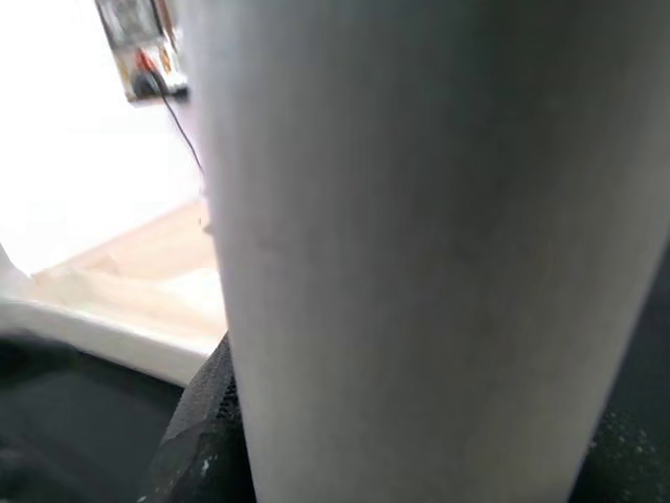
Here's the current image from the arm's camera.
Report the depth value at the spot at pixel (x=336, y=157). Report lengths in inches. Approximately 1.7 in.
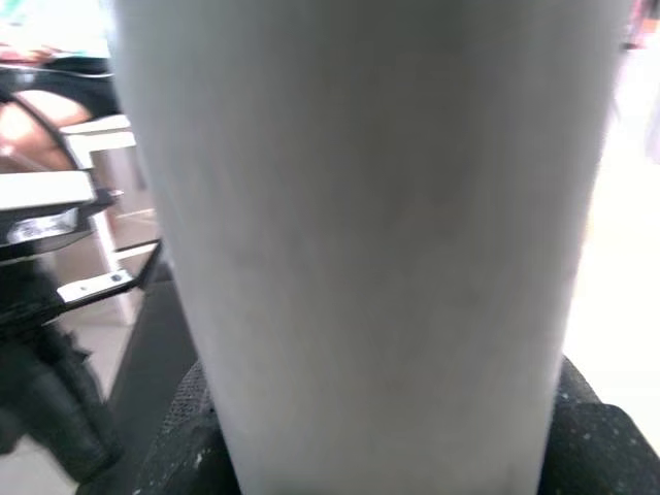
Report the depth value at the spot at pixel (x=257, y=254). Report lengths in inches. Approximately 2.0 in.
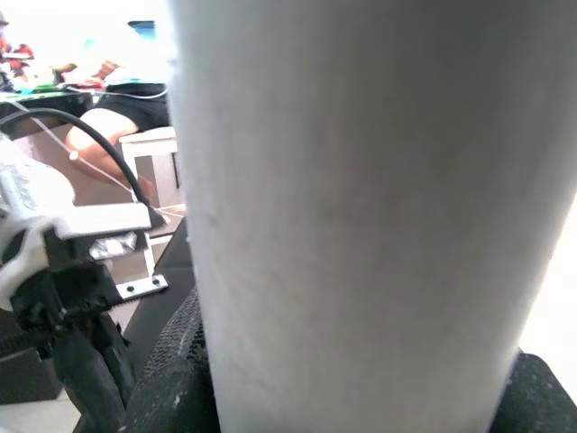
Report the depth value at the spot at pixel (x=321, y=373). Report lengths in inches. Approximately 2.2 in.
